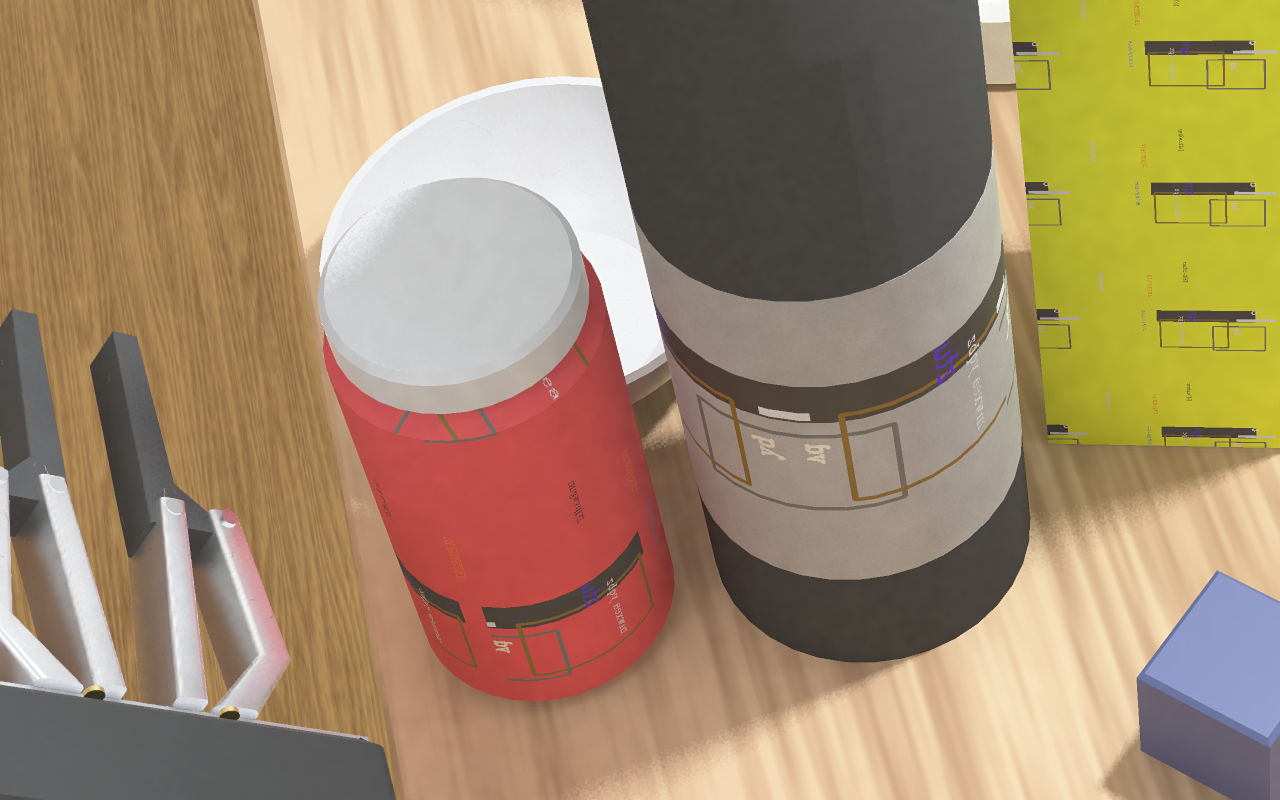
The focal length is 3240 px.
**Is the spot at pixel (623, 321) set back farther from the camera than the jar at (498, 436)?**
yes

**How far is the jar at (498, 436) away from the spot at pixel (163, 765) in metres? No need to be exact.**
approximately 0.12 metres

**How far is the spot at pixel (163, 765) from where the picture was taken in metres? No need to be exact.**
approximately 0.71 metres

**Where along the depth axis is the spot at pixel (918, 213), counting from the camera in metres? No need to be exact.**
approximately 0.74 metres

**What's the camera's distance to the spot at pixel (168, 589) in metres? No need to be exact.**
approximately 0.76 metres

